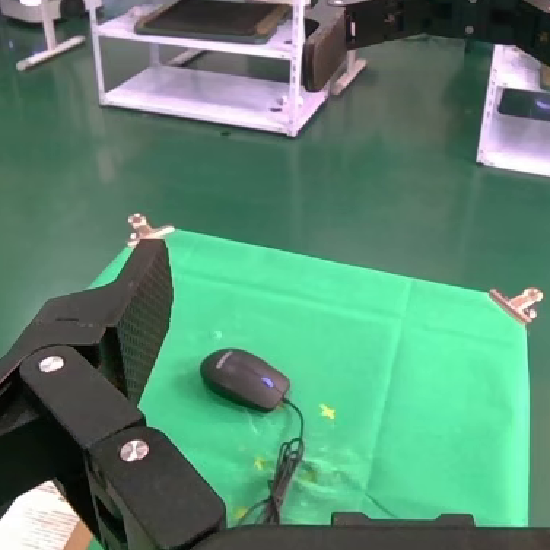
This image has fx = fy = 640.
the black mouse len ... 0.099 m
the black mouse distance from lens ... 0.695 m
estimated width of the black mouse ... 0.053 m
